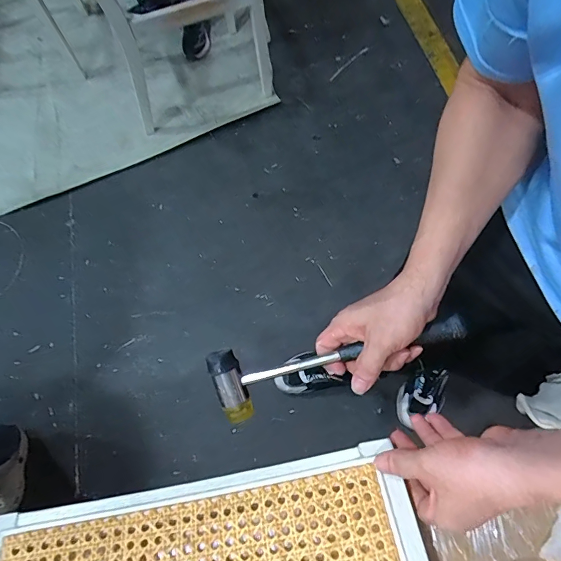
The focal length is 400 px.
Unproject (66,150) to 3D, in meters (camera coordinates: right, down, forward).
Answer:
(-0.803, -0.486, 1.497)

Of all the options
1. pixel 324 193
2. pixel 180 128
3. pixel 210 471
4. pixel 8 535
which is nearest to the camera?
pixel 8 535

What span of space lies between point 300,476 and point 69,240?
1.286m

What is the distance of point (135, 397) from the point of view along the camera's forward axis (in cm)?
119.1

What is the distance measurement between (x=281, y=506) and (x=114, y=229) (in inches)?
49.36

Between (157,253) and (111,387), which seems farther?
(157,253)

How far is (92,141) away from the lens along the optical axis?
5.061ft

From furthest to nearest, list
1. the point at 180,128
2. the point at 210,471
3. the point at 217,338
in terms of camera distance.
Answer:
the point at 180,128
the point at 217,338
the point at 210,471

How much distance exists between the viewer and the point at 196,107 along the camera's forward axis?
1.643 meters

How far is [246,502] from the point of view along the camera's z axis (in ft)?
1.345

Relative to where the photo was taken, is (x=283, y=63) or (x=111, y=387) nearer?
(x=111, y=387)

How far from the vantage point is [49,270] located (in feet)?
4.423

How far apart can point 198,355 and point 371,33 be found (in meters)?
1.561

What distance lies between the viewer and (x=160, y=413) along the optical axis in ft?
3.856

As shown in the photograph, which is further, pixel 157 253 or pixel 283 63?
pixel 283 63

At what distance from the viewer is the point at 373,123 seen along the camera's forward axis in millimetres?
1571

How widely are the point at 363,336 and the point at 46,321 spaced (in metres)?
1.218

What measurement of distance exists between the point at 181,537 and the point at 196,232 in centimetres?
109.1

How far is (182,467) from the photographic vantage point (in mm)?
1110

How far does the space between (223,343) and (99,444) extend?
0.446 metres

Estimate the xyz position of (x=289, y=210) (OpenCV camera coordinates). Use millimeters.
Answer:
(33, -249, 1429)

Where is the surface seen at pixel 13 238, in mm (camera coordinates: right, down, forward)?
(-915, -143, 1372)

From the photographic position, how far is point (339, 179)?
57.40 inches
